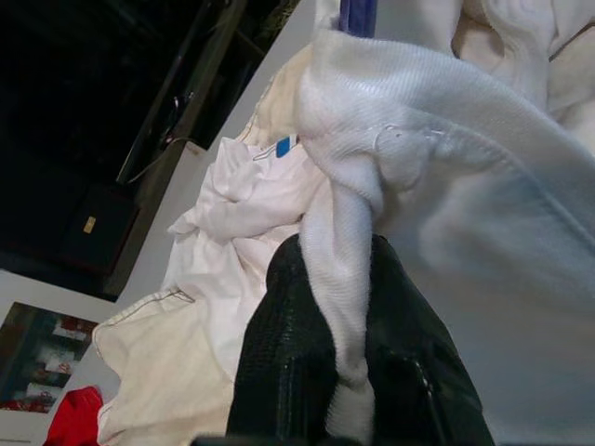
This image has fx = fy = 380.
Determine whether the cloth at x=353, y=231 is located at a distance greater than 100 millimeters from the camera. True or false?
false
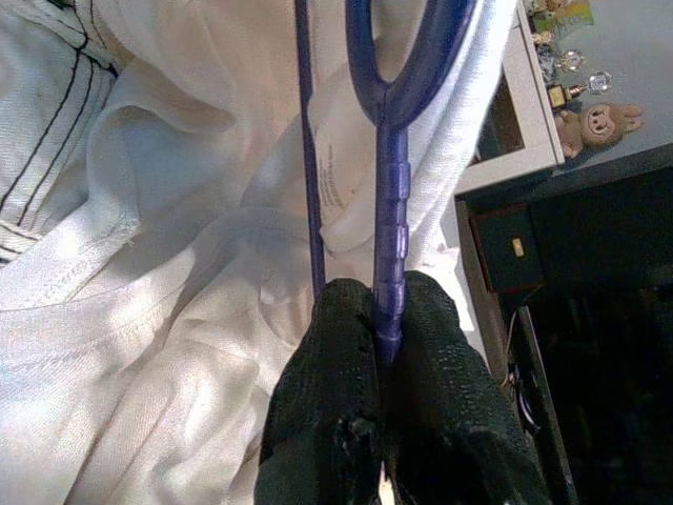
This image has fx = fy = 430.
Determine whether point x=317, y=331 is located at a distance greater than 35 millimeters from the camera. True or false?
true
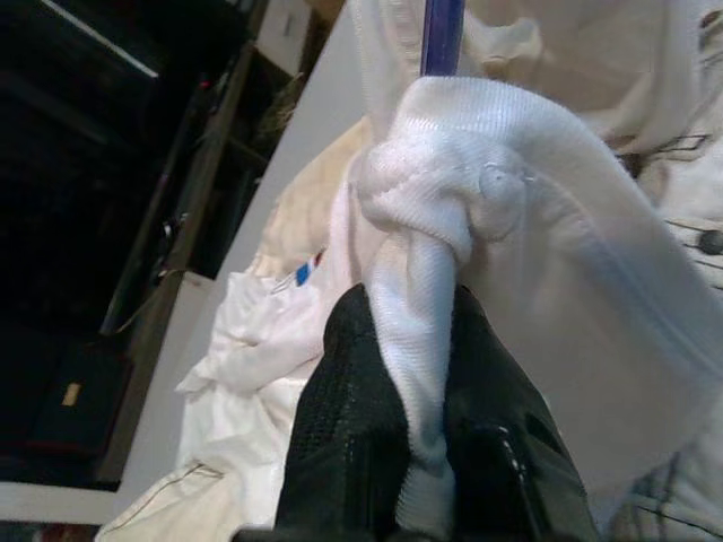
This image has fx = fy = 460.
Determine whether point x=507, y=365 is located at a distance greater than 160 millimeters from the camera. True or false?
false
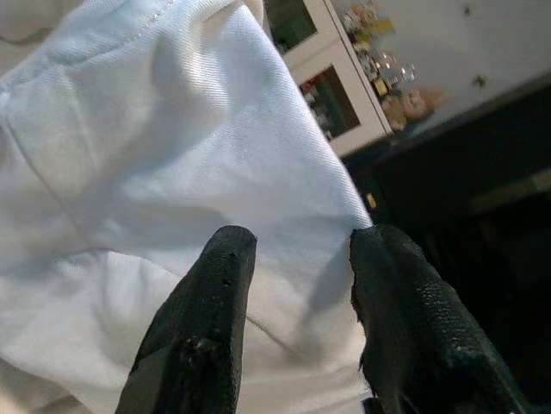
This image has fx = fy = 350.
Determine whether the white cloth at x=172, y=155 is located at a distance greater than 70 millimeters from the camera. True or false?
true
